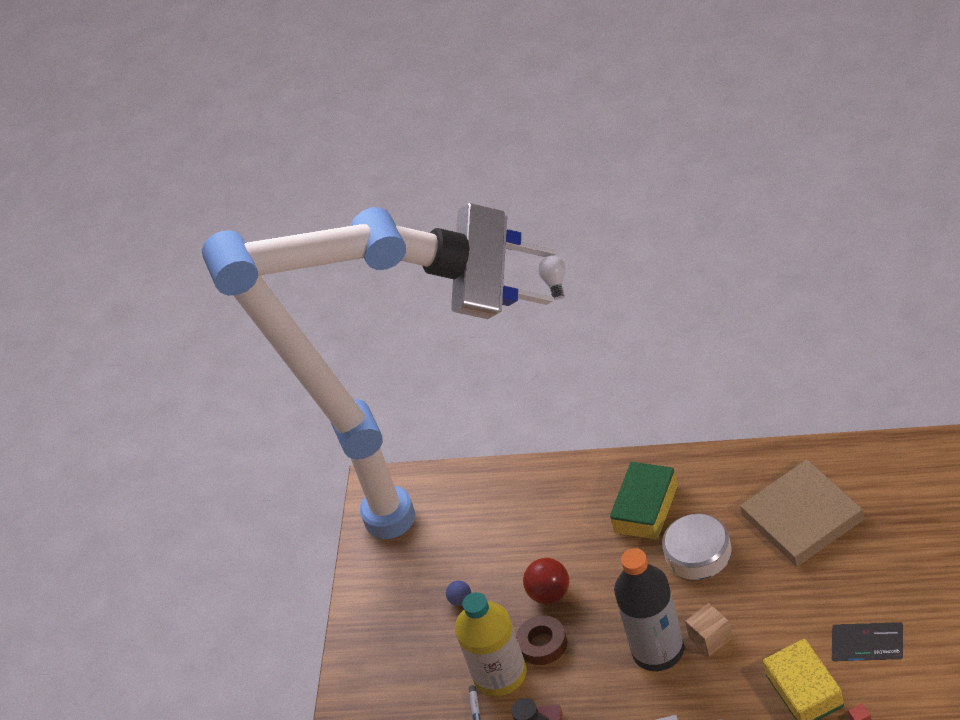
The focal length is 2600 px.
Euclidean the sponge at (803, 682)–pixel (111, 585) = 1.84 m.
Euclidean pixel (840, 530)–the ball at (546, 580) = 0.38 m.
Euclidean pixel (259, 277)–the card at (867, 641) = 0.86 m.
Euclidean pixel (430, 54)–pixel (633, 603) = 2.48 m.
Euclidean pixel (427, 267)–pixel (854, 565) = 0.65 m.
